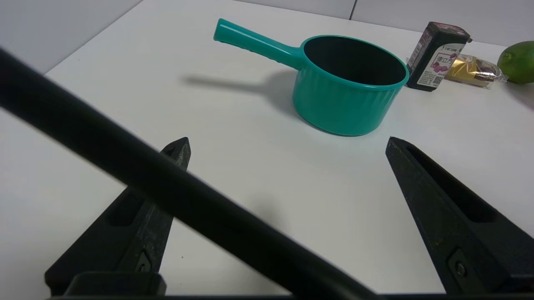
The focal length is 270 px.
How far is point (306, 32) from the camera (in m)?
0.485
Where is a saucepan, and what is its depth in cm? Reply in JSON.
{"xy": [346, 102], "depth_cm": 24.8}
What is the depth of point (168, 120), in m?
0.264
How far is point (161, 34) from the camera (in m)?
0.400
